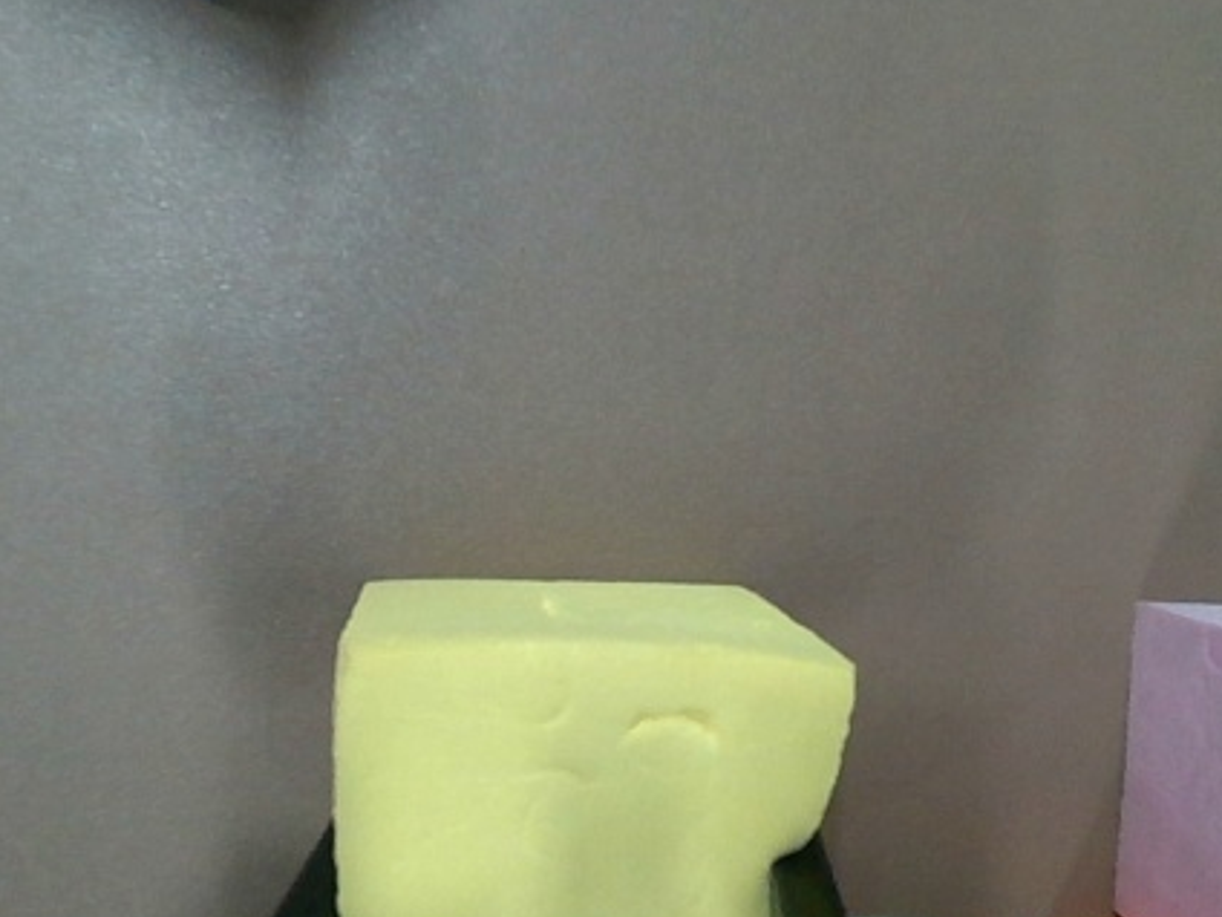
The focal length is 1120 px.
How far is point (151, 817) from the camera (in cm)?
17.4
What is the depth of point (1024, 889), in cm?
20.4
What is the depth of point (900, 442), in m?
0.198
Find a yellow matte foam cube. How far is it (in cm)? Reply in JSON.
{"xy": [577, 765], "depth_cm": 12.9}
